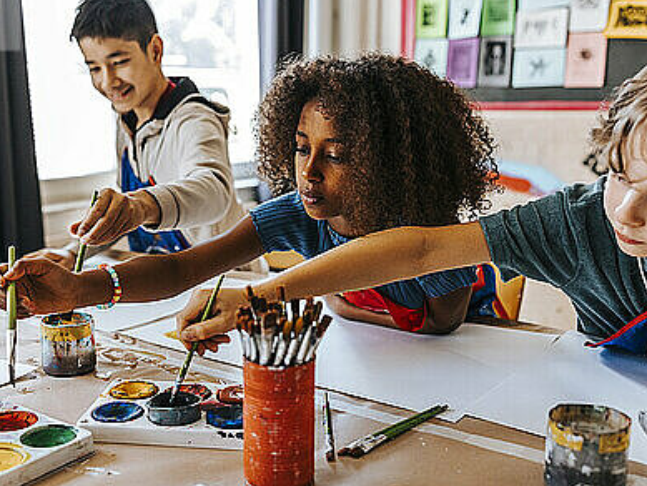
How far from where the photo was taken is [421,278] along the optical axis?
3.74 feet

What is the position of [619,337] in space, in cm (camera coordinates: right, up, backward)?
(38, -12, -103)

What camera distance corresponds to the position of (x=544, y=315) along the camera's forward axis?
2.32 meters

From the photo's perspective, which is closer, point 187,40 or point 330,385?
point 330,385

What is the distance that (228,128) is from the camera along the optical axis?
1665mm

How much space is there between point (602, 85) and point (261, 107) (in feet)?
4.66

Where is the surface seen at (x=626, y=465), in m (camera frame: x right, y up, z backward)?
(0.25, -0.19, -0.67)

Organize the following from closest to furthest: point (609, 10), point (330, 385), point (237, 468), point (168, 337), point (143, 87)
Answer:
1. point (237, 468)
2. point (330, 385)
3. point (168, 337)
4. point (143, 87)
5. point (609, 10)

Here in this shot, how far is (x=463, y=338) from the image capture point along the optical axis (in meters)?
1.13

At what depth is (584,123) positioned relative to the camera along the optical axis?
2.37 meters

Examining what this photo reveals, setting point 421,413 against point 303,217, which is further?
point 303,217

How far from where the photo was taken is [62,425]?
2.46ft

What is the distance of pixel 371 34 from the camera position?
9.21 ft

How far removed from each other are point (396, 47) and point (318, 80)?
5.51ft

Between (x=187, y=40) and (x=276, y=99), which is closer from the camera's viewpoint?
(x=276, y=99)

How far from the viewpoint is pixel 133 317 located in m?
1.20

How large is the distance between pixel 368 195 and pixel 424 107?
15 centimetres

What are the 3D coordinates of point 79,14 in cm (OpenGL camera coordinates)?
(-51, 47, -160)

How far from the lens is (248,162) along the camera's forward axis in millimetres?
2724

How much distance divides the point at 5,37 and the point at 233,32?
36.9 inches

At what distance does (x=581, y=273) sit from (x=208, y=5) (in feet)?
5.95

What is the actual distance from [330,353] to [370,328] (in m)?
0.13

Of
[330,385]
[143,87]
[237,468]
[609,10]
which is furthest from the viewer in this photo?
[609,10]
